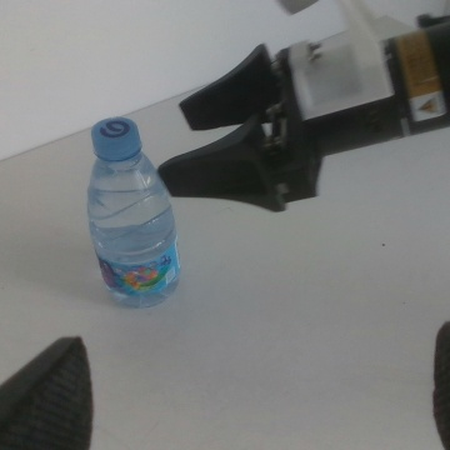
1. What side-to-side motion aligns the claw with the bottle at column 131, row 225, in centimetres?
Close to 9.1 cm to the left.
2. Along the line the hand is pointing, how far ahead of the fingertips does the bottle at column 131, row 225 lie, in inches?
I'd say 11.4 in.
